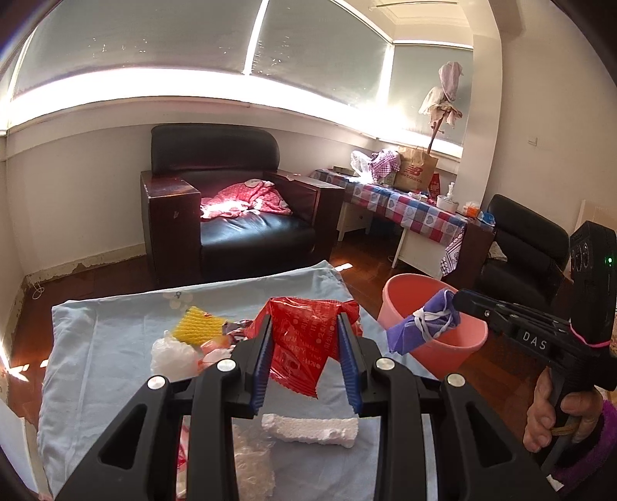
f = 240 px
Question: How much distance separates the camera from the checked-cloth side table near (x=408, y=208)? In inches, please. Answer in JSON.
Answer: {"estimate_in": 57.7}

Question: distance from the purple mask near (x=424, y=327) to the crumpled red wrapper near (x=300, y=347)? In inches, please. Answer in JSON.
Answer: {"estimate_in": 6.3}

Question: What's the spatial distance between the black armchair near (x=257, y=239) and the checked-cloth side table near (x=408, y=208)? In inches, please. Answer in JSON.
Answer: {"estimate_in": 41.6}

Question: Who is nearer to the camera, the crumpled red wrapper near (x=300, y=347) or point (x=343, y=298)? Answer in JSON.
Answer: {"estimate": "crumpled red wrapper near (x=300, y=347)"}

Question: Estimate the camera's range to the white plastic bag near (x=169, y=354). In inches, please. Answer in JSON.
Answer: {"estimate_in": 8.0}

